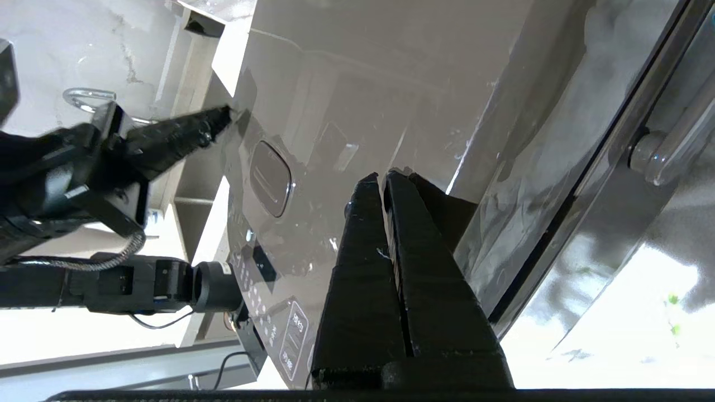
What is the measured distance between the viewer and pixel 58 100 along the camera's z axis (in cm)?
110.5

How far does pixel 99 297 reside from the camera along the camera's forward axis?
492 millimetres

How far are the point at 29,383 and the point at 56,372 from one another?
5.4 cm

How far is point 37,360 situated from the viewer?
3.169ft

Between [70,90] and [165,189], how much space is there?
0.446 metres

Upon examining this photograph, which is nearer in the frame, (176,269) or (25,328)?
(176,269)

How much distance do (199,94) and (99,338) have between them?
2.792 feet

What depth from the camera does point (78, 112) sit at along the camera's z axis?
114.8 centimetres

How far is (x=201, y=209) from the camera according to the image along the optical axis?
146.6cm

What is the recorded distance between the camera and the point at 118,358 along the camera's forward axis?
41.43 inches

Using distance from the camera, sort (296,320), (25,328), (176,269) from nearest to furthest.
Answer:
(296,320) < (176,269) < (25,328)

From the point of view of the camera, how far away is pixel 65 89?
1.101m

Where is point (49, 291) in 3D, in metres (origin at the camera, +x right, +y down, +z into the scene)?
(-0.407, 0.109, 0.469)

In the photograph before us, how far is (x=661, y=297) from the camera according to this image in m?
0.214

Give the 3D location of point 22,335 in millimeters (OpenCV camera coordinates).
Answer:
(-924, 346, 982)

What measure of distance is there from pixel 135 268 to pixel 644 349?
57.9 centimetres

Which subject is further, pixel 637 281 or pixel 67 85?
pixel 67 85

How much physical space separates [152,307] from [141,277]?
0.046 m

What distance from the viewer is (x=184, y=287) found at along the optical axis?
0.560m

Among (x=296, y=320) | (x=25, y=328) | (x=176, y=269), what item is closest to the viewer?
(x=296, y=320)

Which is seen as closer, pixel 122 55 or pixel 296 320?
pixel 296 320

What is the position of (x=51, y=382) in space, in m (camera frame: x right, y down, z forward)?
(-0.822, 0.463, 0.958)

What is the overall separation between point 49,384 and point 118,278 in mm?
756
